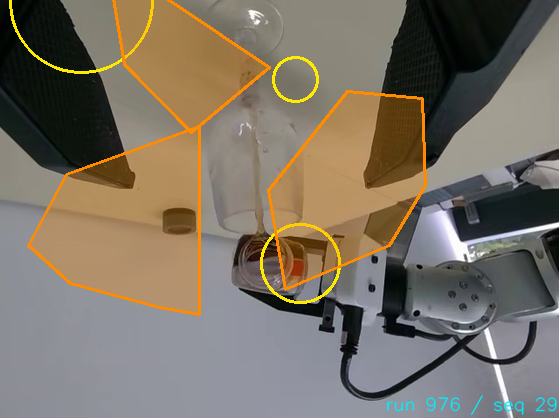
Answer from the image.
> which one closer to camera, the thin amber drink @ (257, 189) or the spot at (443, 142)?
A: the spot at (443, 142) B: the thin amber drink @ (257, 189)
A: the spot at (443, 142)
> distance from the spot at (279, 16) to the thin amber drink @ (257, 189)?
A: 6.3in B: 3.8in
A: 6.3in
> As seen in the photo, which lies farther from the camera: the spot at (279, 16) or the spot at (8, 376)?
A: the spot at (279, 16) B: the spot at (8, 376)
B: the spot at (8, 376)
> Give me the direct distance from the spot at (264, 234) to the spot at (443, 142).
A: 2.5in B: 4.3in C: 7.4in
C: 7.4in
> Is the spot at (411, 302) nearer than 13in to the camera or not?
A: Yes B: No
A: Yes
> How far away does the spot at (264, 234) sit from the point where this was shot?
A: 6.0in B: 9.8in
B: 9.8in
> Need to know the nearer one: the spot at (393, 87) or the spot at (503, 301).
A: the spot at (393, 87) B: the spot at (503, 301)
A: the spot at (393, 87)
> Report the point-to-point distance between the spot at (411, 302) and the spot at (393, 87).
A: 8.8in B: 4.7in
A: 8.8in
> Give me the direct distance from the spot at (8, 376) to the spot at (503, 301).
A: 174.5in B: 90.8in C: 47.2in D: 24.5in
D: 24.5in
